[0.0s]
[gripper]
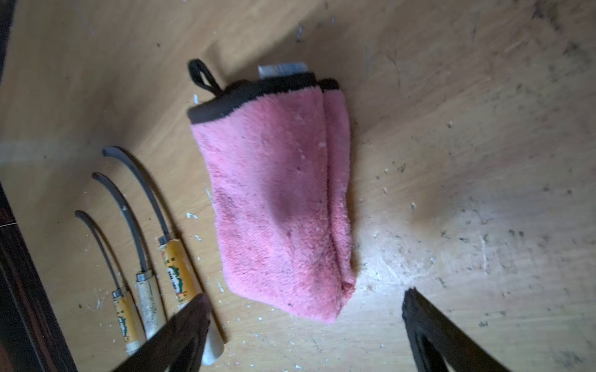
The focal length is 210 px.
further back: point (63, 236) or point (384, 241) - Point (63, 236).
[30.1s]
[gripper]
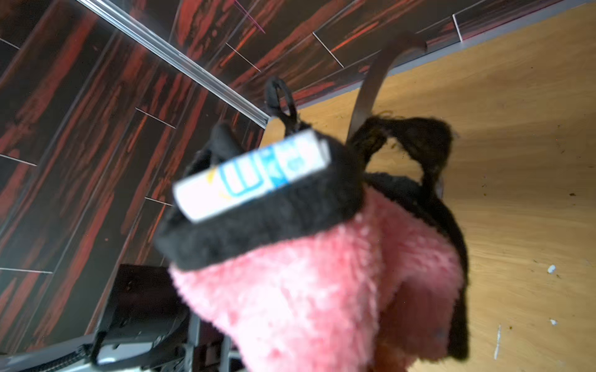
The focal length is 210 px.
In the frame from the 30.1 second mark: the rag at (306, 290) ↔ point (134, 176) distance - 779 millimetres.
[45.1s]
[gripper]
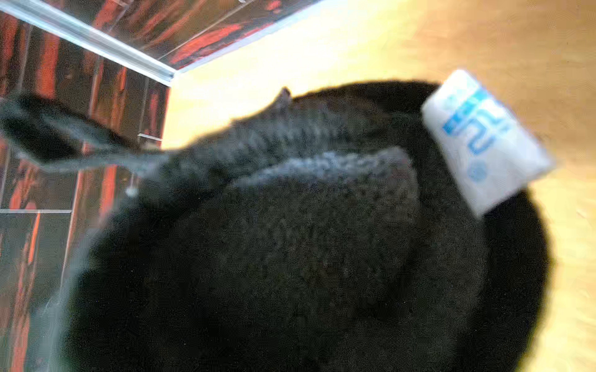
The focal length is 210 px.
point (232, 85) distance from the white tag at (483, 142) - 454 millimetres.
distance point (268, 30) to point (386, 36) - 234 millimetres.
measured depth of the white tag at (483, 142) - 60 millimetres.
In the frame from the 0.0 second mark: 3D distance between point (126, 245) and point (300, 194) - 325 millimetres.
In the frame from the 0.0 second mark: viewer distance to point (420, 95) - 116 millimetres.
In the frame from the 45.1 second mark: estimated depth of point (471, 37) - 196 millimetres.
